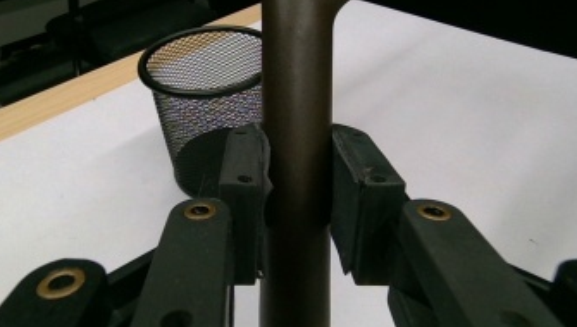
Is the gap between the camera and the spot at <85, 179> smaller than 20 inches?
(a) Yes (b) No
a
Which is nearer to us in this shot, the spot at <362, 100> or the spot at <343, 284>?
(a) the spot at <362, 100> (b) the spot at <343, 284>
b
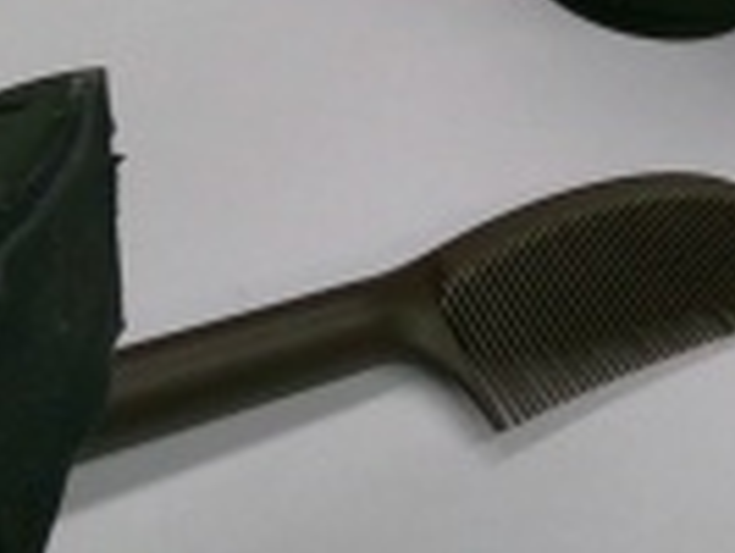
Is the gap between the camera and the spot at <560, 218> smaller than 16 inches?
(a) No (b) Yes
b
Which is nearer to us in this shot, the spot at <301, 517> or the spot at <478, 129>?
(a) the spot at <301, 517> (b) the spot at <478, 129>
a
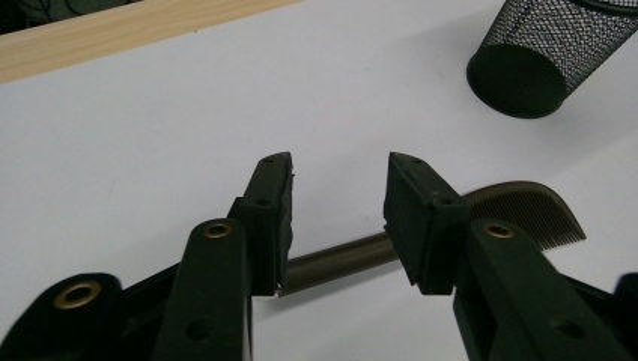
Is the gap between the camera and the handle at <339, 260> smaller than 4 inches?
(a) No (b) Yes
a
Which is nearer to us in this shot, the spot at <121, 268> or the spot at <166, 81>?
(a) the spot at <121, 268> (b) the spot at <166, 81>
a
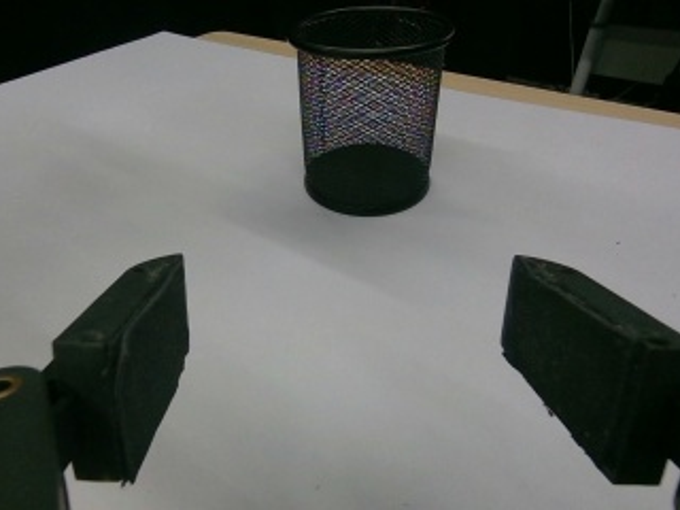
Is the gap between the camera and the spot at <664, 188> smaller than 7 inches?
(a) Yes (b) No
b
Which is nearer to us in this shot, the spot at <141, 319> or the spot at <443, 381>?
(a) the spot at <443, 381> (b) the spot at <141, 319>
b
